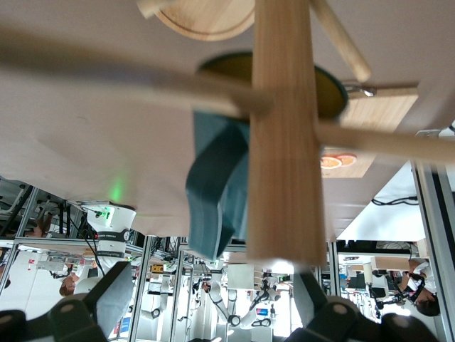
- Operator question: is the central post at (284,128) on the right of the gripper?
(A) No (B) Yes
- B
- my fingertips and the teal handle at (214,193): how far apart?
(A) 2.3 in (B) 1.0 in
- A
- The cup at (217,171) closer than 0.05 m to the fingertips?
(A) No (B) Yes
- A
